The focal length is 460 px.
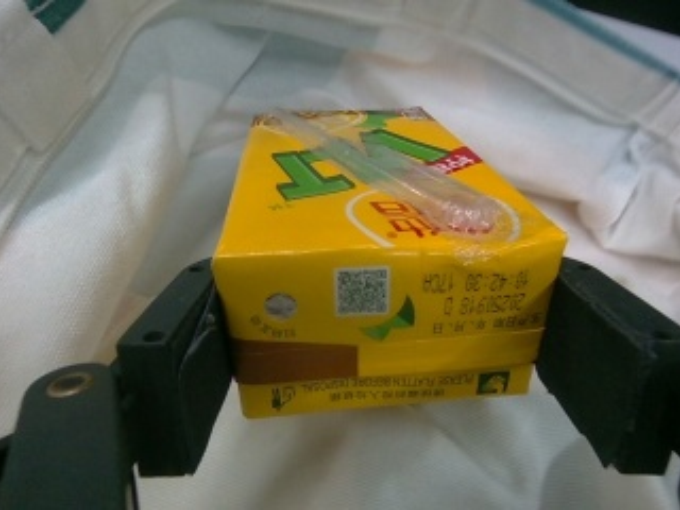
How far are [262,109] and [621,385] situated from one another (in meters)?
0.179

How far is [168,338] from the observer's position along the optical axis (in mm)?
66

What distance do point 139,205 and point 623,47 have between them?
0.199 meters

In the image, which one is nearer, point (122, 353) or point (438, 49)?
point (122, 353)

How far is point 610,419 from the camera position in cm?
7.2

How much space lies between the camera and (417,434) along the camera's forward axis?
10.9cm

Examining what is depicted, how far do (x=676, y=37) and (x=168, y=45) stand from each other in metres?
0.415

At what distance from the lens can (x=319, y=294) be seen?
81 mm

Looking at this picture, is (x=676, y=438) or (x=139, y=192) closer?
(x=676, y=438)

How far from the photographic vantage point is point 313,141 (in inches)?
5.71

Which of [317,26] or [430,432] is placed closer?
[430,432]

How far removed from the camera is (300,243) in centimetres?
8.0

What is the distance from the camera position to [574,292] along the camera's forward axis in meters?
0.079

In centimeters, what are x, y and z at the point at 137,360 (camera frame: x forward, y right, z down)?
(6.5, -2.9, 1.5)

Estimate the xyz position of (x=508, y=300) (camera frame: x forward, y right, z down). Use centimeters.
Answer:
(8.5, 3.1, 0.8)

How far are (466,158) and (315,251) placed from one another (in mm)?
68

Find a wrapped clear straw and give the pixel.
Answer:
(389, 177)

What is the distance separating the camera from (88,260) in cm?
12.0

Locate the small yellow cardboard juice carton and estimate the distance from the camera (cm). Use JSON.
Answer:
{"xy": [389, 264], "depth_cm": 8.0}
